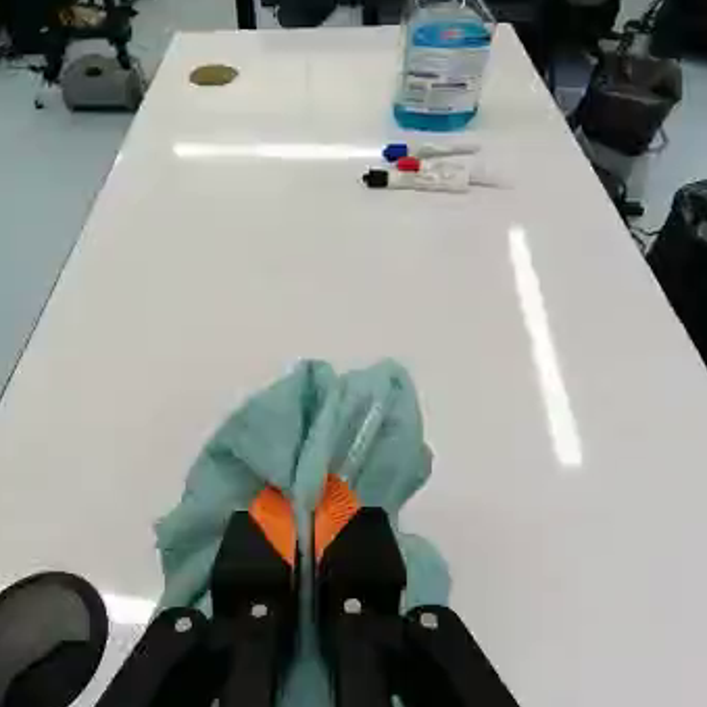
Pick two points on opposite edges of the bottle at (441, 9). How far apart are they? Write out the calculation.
Actual size ≈ 9.6 cm
Edges: (408, 6), (489, 14)
Apparent size = √((489 - 408)² + (14 - 6)²) = 81 px
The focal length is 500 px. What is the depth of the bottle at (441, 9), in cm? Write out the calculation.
Distance = focal length · actual size / apparent size = 500 · 9.6 / 81 = 59.3 cm
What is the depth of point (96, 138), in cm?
225.3
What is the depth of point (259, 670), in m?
0.111
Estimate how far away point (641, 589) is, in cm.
31.7
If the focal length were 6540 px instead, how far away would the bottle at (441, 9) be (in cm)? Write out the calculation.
Distance = focal length · actual size / apparent size = 6540 · 9.6 / 81 = 775.1 cm
